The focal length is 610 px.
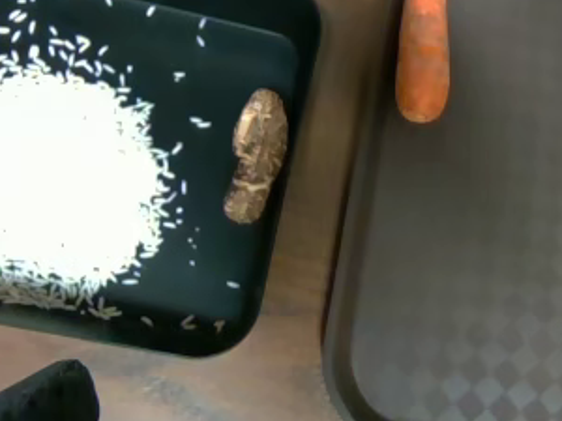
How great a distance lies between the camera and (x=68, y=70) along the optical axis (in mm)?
334

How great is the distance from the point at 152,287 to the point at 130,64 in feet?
0.39

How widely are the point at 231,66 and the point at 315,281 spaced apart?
0.409 feet

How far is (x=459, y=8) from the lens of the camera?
0.35 meters

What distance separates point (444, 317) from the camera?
309 millimetres

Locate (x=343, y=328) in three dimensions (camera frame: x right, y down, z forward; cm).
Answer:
(3.2, 5.9, 30.8)

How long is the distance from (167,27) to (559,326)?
0.872 feet

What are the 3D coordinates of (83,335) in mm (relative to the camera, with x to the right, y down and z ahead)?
(-88, 57, 301)

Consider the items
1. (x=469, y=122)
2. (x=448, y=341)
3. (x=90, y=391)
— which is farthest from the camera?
(x=469, y=122)

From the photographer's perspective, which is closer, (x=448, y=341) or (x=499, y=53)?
(x=448, y=341)

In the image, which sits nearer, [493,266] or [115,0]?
[493,266]

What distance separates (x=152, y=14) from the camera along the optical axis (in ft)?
1.12

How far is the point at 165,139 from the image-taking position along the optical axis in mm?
327

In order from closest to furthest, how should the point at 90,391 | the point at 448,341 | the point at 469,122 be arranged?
the point at 90,391
the point at 448,341
the point at 469,122

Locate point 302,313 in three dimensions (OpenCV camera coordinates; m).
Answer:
(0.012, 0.051, 0.310)

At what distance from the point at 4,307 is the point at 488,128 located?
0.26m

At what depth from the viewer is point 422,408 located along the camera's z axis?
0.30 meters

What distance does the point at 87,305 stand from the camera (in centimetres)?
30.9

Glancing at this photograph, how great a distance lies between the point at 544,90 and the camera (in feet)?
1.10

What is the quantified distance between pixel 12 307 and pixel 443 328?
206 mm

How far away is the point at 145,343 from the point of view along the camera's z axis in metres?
0.31

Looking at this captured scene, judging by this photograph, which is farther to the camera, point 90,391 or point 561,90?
point 561,90

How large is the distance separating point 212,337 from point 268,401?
0.04m
